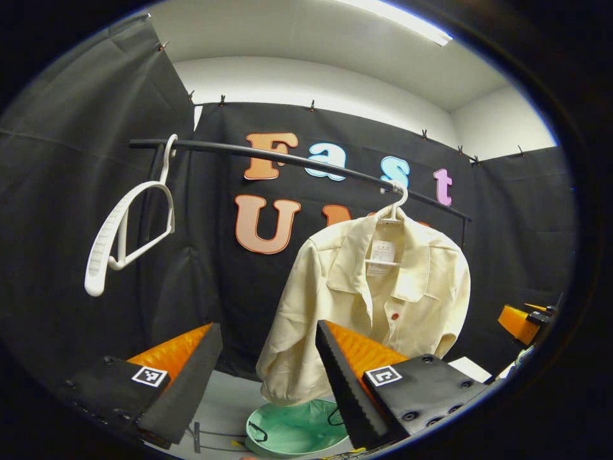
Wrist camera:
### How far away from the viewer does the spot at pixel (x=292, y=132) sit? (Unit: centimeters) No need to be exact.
103 cm

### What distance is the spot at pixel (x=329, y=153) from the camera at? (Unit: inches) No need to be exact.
39 in

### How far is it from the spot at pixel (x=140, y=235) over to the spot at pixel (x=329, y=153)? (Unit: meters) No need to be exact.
0.98 m

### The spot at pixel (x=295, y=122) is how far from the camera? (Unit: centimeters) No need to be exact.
104 cm

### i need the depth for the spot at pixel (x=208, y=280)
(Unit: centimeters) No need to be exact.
96 cm

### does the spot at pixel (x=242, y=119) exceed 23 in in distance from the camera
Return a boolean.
true

